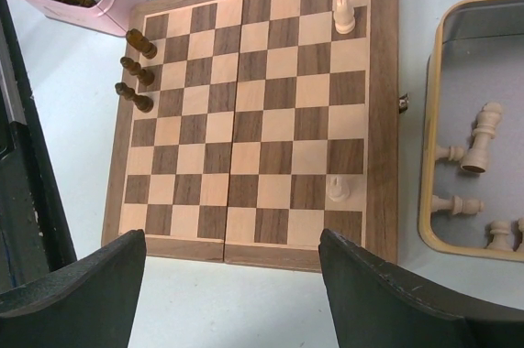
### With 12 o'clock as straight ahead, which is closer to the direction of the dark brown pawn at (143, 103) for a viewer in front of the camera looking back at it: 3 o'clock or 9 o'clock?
3 o'clock

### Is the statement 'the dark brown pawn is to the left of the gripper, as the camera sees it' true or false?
true

